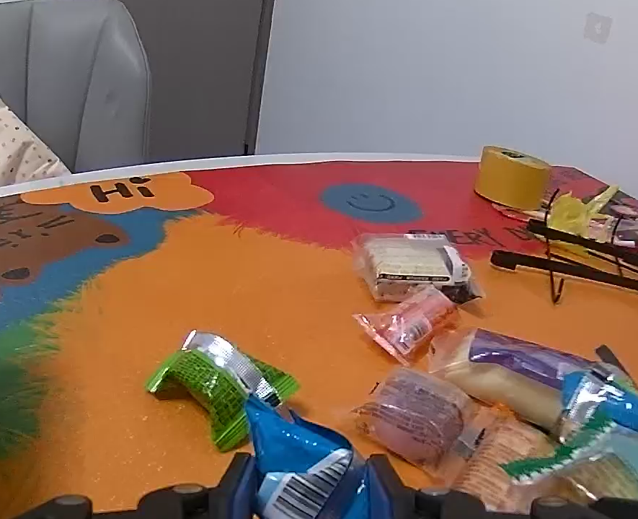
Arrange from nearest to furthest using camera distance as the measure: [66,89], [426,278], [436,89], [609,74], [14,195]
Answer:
[426,278], [14,195], [609,74], [66,89], [436,89]

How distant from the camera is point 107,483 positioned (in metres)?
0.190

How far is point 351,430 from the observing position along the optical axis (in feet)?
0.783

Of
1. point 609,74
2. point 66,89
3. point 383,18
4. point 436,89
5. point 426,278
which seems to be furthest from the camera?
point 383,18

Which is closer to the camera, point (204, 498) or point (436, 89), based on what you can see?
point (204, 498)

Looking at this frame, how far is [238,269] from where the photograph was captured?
1.158 ft

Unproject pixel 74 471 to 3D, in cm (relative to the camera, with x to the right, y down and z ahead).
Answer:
(-10.1, 8.4, 19.2)

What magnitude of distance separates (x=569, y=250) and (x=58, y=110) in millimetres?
875

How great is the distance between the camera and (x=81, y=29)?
86.6 centimetres

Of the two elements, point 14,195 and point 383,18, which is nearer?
point 14,195

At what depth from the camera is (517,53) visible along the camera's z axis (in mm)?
1000

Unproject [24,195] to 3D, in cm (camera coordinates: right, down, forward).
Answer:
(-25.5, -6.4, 41.9)

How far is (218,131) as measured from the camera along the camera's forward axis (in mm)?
2056

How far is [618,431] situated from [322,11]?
1681 mm

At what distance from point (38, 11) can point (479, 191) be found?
867 mm

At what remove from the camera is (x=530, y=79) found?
3.217ft

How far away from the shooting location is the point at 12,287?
0.298 meters

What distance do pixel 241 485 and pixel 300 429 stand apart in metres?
0.037

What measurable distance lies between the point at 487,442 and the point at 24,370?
0.224m

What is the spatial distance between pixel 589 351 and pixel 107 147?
32.91 inches

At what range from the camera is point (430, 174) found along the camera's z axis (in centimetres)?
61.3

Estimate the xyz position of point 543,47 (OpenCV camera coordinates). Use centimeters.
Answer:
(43.6, -43.0, 93.8)

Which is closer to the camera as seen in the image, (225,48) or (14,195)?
(14,195)
